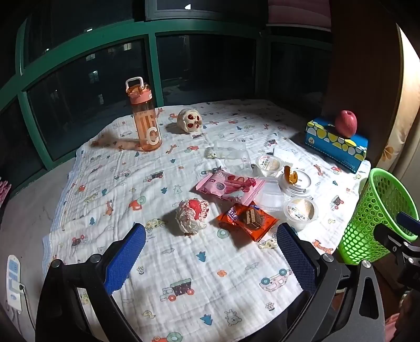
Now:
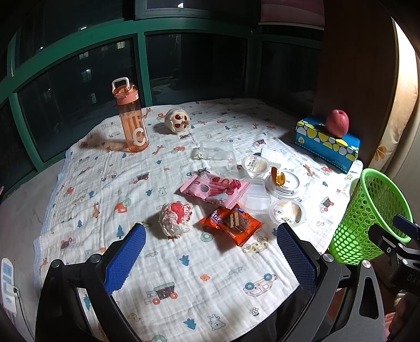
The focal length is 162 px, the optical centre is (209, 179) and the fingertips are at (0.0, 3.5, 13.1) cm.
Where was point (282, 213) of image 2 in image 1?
[296, 210]
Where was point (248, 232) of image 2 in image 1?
[264, 228]
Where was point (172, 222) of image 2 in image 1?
[189, 218]
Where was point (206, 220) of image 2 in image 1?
[223, 217]
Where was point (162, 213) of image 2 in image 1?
[180, 210]
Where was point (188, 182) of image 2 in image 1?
[203, 180]
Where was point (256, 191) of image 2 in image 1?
[271, 189]
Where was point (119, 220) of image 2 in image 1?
[134, 217]
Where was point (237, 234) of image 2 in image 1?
[254, 229]
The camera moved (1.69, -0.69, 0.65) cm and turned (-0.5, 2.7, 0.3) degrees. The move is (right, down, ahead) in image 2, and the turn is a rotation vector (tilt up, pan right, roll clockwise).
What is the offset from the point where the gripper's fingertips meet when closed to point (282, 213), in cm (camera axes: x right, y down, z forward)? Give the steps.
Same point in image 1: (296, 210)
Lens distortion: too large to triangulate
Depth by eye: about 26.3 cm
Right of the camera: about 13.0 cm
Down from the camera: about 6.2 cm
Offset = (right, down, depth) - fingertips = (13.0, 6.2, 26.3) - (0.0, 3.5, 13.1) = (13.0, 2.7, 13.2) cm
Would the fingertips close on that exact spot? no
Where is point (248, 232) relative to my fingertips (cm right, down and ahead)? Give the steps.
Same point in image 1: (264, 228)
Lens distortion: small
Corrected for the turn = (264, 228) rotated by (0.5, -2.7, -0.3) degrees = (256, 225)
Parallax in x = 256 - 248 = 8 px, too small to triangulate
Depth by eye: about 24.7 cm
Right of the camera: about 6.3 cm
Down from the camera: about 8.7 cm
Offset = (right, down, depth) - fingertips = (6.3, 8.7, 24.7) - (0.0, 3.5, 13.1) = (6.3, 5.2, 11.6) cm
Would the fingertips close on that exact spot? no
